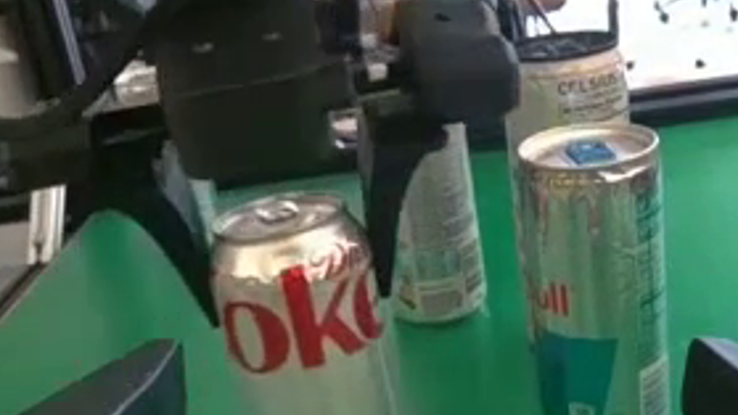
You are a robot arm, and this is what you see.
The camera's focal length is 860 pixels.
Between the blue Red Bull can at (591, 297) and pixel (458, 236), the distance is 15.7 cm.
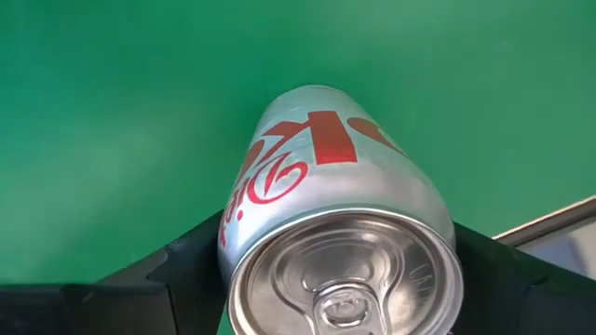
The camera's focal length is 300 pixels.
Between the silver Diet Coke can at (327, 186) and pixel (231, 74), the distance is 11.3 cm.
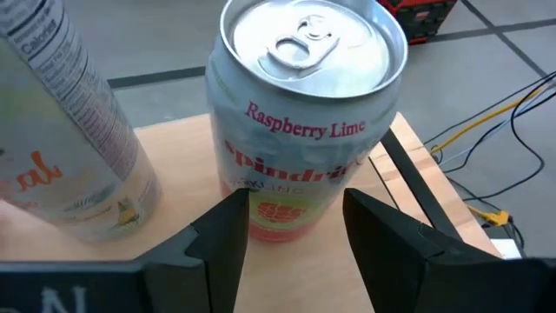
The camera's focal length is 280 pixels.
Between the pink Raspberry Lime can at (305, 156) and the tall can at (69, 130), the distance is 7.6 cm.
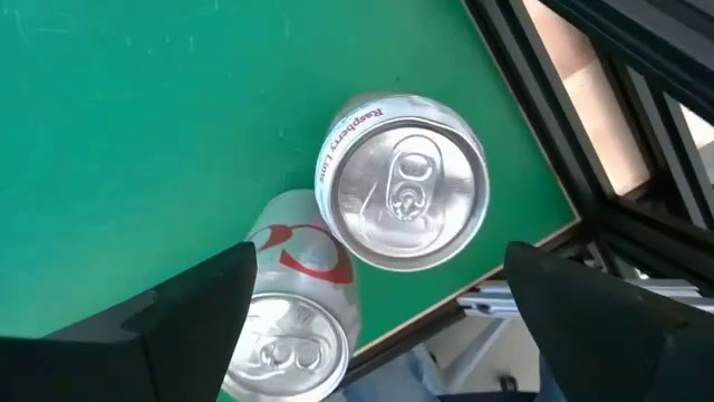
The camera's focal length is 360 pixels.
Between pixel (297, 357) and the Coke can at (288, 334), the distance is 1.1 cm.
